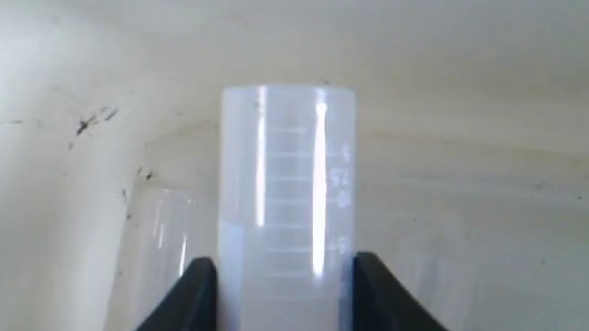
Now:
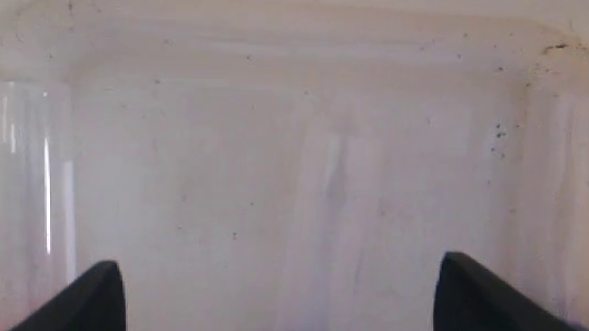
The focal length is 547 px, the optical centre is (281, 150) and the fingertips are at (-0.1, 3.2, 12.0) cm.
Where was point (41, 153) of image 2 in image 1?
[180, 249]
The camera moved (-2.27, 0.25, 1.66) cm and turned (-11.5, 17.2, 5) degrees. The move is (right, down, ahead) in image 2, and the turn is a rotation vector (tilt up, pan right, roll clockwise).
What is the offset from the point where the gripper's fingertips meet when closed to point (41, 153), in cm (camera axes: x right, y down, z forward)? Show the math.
Match in image 1: (180, 249)
Lens distortion: small
Without the rotation = (180, 249) rotated by (11.5, -17.2, -5) degrees = (3, 159)
Parallax in x = 3 - 41 = -38 px
Pixels from centre = 3 - 281 = -278 px
Depth = (focal length * move right - pixels from centre * move ahead) / parallax = (547 * (-2.27) - (-278) * 1.66) / (-38) = (-1241.69 - (-461.48)) / (-38) = -780.21 / (-38) = 20.5 cm
Right of the camera = (x - centre x) * depth / focal length = (41 - 281) * 20.5 / 547 = -9.0 cm
Down from the camera = (y - centre y) * depth / focal length = (153 - 150) * 20.5 / 547 = 0.1 cm
Offset = (right, down, depth) - fingertips = (-9.0, 0.1, 20.5) - (-0.1, 3.2, 12.0) = (-8.9, -3.1, 8.5) cm
Between the fingers? no
